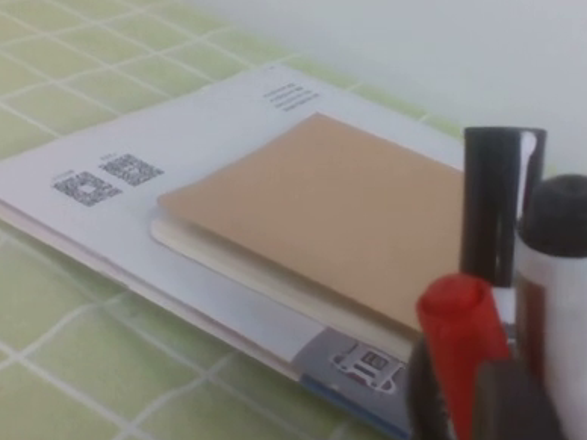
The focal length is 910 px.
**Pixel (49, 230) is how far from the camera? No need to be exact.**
About 33 centimeters.

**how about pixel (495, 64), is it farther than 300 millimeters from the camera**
Yes.

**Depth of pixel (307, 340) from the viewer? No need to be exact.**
About 30 centimeters.

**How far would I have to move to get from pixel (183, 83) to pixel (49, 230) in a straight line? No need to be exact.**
About 19 centimeters.

